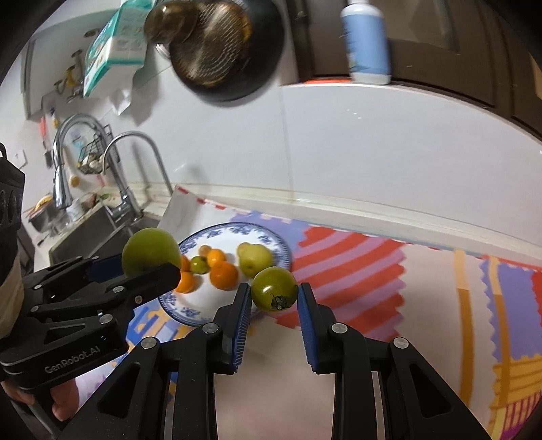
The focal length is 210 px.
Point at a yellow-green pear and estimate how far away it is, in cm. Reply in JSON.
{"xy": [254, 259], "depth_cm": 27.7}
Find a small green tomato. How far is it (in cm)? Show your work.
Position in the image: (274, 291)
Endpoints: (251, 291), (297, 286)
Size in pixels = sqrt((297 - 251)**2 + (291 - 286)**2) = 46 px
Physical size ~ 2.7 cm
Distance = focal length * physical size / size in pixels = 210 * 2.7 / 46 = 12.3 cm
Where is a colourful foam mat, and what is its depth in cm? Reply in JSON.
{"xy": [372, 270], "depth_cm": 28.0}
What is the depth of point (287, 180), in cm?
36.2
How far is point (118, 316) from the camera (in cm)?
7.6
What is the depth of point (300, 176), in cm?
34.5
